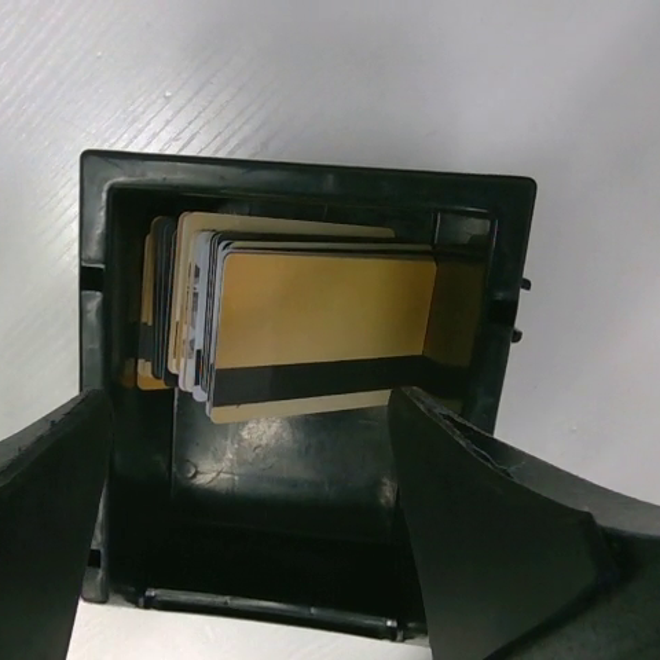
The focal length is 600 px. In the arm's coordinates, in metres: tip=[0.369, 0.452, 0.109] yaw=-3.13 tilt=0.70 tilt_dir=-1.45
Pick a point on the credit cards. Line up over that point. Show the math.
Credit cards: at (321, 330)
Going straight down, the gripper lands at: (260, 361)
Error right in the image ~ 0.019 m
Error up in the image ~ 0.009 m
Image right, in the arm's axes = (cos(yaw), sin(yaw)) = (cos(-3.13), sin(-3.13)) = (-1.000, -0.012)
Image up, in the arm's axes = (-sin(yaw), cos(yaw)) = (0.012, -1.000)
Move = error right * image right + error up * image up = 0.019 * (-1.000, -0.012) + 0.009 * (0.012, -1.000) = (-0.019, -0.009) m
Goal = tip + move = (0.369, 0.452) + (-0.019, -0.009) = (0.350, 0.443) m
Length of the move = sqrt((-0.019)**2 + (-0.009)**2) = 0.021 m
Lined up to begin with (within 0.02 m)? 0.021 >= 0.02, so no
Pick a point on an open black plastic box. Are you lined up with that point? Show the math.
Open black plastic box: at (308, 172)
Going straight down, the gripper lands at: (260, 361)
Error right in the image ~ 0.014 m
Error up in the image ~ 0.057 m
Image right, in the arm's axes = (cos(yaw), sin(yaw)) = (cos(-3.13), sin(-3.13)) = (-1.000, -0.012)
Image up, in the arm's axes = (-sin(yaw), cos(yaw)) = (0.012, -1.000)
Move = error right * image right + error up * image up = 0.014 * (-1.000, -0.012) + 0.057 * (0.012, -1.000) = (-0.013, -0.057) m
Goal = tip + move = (0.369, 0.452) + (-0.013, -0.057) = (0.356, 0.395) m
Length of the move = sqrt((-0.013)**2 + (-0.057)**2) = 0.058 m
Lined up (within 0.02 m)? 0.058 >= 0.02, so no
